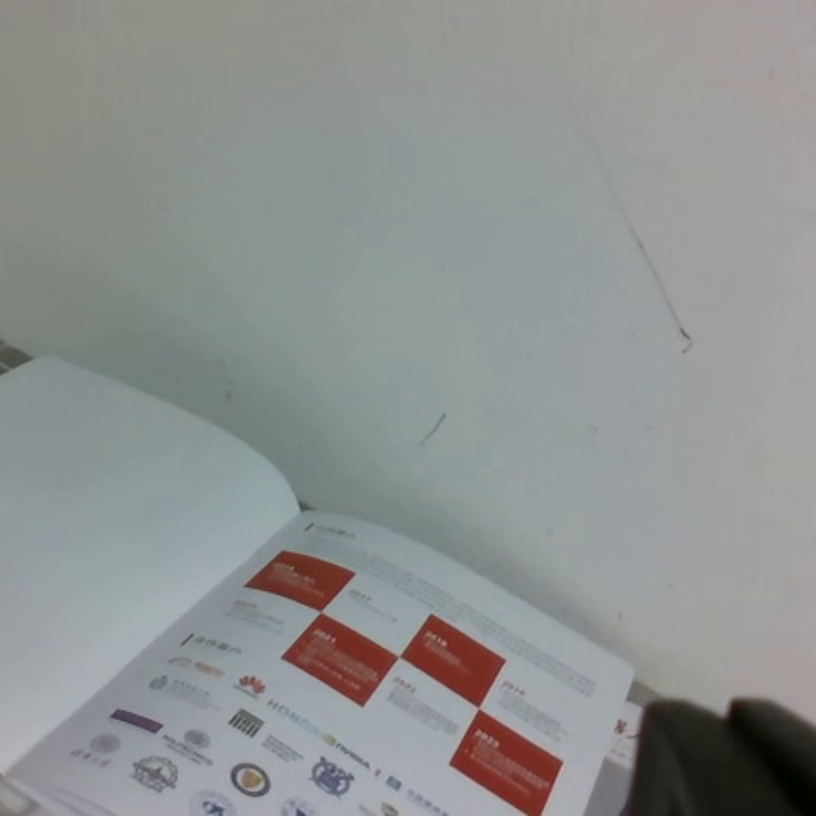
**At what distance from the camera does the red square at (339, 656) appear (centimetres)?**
about 59 centimetres

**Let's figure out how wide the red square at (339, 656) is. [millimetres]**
about 46 millimetres

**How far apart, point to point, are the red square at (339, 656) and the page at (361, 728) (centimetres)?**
about 5 centimetres

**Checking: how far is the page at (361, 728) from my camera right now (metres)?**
about 0.55 metres

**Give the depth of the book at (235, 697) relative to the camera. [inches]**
about 21 inches

